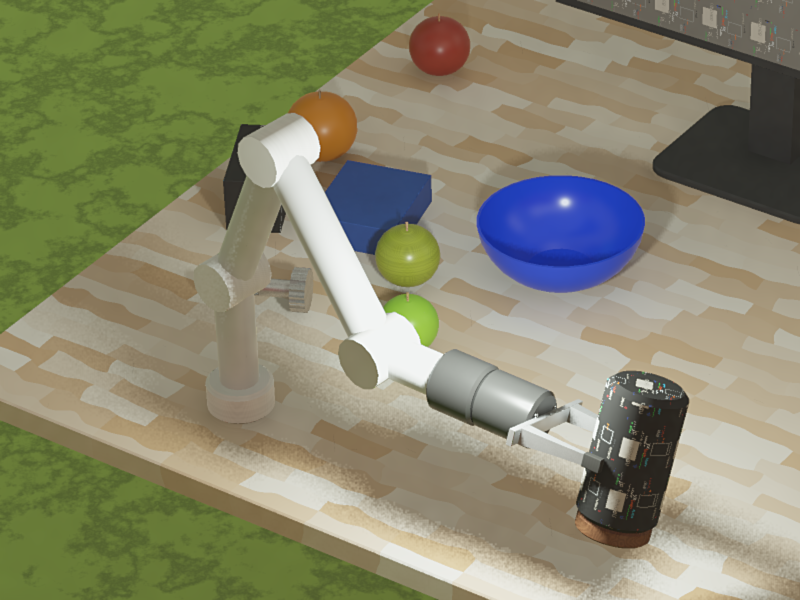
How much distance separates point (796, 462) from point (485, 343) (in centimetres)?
37.1

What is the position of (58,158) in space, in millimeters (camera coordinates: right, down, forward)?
(-536, -222, 4975)

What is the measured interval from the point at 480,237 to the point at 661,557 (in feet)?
1.630

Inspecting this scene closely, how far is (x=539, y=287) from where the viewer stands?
335.0 cm

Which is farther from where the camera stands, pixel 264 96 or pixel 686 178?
pixel 264 96

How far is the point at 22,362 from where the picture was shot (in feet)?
10.859

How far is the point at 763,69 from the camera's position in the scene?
138.69 inches

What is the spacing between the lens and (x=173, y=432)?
3203 millimetres

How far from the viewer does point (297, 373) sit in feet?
10.763

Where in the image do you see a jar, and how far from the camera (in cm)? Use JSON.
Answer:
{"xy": [631, 458], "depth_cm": 279.3}

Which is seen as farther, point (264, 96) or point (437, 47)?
point (264, 96)

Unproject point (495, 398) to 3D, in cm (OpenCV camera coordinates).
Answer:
(8.6, 8.9, 286.7)

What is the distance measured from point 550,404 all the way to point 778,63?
2.508 ft

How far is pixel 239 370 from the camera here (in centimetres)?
318.7

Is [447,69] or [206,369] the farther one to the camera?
[447,69]

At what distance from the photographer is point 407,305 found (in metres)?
3.275

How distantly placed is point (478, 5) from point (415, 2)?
4.779 feet

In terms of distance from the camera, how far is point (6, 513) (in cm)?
424.1
